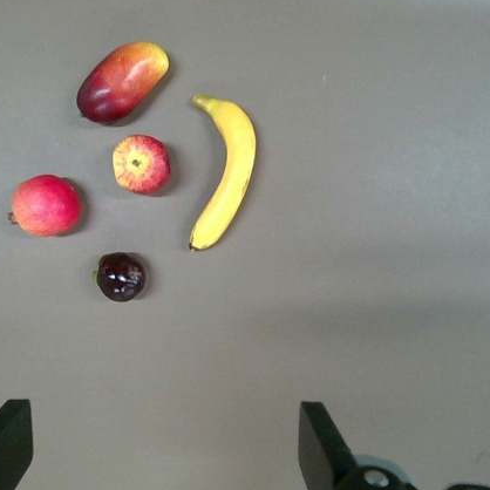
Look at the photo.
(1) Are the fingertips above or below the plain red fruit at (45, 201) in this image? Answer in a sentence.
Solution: In the image, the fingertips are below the plain red fruit at (45, 201).
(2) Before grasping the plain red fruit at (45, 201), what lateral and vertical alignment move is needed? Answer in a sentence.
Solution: Translate 16.3cm left and 9.1cm up.
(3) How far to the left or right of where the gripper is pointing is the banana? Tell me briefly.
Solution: Roughly 5.9cm right for the banana.
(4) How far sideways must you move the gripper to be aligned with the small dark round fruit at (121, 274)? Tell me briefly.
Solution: 7.7cm left, approximately.
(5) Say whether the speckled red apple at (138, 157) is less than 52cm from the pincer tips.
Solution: Yes.
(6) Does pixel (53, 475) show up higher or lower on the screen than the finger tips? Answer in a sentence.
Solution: In the image, pixel (53, 475) appears lower than the finger tips.
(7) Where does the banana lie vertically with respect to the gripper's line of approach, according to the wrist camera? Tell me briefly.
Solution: 17.7cm up relative to the gripper axis.
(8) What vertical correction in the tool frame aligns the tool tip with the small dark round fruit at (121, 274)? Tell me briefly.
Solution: Roughly 0.3cm up.
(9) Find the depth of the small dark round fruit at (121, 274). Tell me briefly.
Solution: Estimated at 54.5cm.
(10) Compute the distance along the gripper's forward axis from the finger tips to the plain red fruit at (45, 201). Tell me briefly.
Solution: About 37.2cm along the axis.
